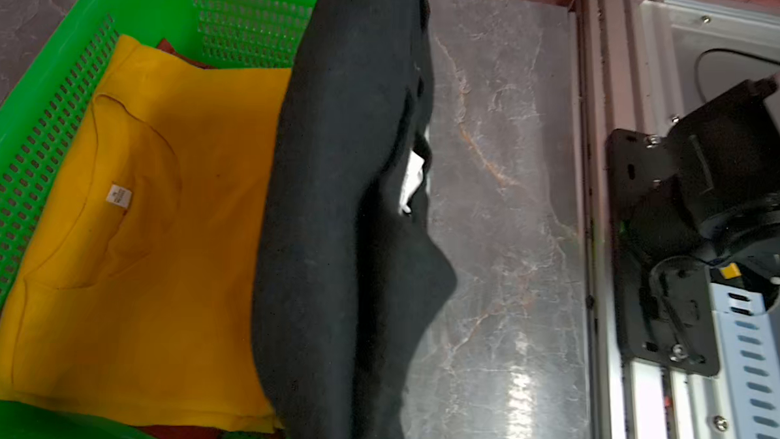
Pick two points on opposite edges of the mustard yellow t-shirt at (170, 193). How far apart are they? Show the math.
True size ≈ 26.5 cm
Endpoints: (123, 422), (196, 68)
Size in pixels = √((196 − 123)² + (422 − 68)²) = 361 px
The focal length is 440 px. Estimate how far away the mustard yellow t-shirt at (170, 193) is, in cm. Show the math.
Depth = focal length × true size / size in pixels = 440 × 26.5 / 361 = 32.3 cm
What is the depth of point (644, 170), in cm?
40.5
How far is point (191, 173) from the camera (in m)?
0.353
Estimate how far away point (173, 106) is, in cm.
37.4
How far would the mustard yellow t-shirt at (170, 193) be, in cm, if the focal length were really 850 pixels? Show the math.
Depth = focal length × true size / size in pixels = 850 × 26.5 / 361 = 62.4 cm
